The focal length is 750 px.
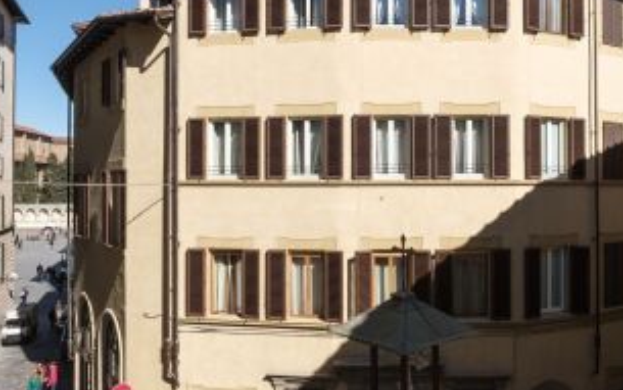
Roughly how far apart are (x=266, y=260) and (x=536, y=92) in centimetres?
832

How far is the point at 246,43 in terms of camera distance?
64.9ft

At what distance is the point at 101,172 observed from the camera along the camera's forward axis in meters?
24.6

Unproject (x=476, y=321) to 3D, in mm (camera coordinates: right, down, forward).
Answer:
(4267, 3251, 19038)

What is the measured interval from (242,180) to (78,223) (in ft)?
38.1

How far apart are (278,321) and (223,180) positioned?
3.96 m

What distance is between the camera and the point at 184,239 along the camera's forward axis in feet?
66.0

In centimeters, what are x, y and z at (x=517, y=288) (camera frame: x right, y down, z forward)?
(532, 242, 1902)

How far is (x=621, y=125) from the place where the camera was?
21.2m

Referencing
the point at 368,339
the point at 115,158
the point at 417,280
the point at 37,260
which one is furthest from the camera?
the point at 37,260

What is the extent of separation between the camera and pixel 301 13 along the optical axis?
19.6m

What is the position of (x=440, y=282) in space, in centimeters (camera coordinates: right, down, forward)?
(329, 223, 1890)

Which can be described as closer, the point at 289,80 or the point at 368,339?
the point at 368,339

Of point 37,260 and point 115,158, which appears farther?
point 37,260

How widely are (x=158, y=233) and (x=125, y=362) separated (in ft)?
12.6

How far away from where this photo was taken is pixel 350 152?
19.1 m

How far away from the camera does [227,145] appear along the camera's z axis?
20067 millimetres

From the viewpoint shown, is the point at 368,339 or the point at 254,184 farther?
the point at 254,184

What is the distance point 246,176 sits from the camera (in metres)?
19.6

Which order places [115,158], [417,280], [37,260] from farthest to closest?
[37,260] > [115,158] > [417,280]

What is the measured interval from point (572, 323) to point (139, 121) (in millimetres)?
13133

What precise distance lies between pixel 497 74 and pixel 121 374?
1348 centimetres

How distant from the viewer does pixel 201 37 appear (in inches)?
790
